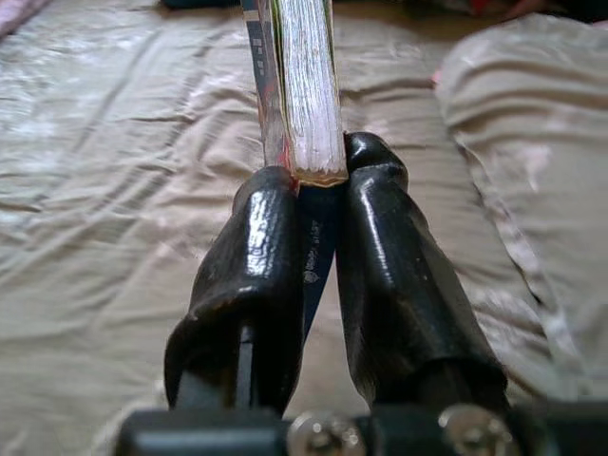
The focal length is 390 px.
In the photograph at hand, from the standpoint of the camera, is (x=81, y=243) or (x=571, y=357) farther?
(x=81, y=243)

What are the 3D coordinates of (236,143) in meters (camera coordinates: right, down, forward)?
(-0.097, -0.122, 0.564)

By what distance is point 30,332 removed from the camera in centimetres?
36.3

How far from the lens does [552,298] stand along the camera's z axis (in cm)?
31.8

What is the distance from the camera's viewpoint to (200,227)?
44.8 cm

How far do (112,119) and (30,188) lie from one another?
6.97 inches

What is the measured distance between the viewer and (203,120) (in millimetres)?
610

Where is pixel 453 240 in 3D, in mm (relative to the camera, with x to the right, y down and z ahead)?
(170, 17, 420)

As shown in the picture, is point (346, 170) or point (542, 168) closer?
point (346, 170)

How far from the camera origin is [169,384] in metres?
0.072

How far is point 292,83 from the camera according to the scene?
3.41 inches

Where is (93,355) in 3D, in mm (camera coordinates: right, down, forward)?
(-189, 119, 345)

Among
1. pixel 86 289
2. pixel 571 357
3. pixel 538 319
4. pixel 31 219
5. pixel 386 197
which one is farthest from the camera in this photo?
pixel 31 219

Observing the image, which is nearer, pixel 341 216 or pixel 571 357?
pixel 341 216

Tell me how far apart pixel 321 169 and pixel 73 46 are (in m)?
0.980

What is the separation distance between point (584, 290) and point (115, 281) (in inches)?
17.09

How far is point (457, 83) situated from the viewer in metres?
0.538

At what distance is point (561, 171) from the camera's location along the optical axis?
0.363 m

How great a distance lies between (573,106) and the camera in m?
0.408

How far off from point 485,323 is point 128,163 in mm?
492

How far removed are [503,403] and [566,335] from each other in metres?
0.293

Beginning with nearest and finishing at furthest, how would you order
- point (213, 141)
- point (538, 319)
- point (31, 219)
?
1. point (538, 319)
2. point (31, 219)
3. point (213, 141)

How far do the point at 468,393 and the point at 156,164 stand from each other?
1.766 ft
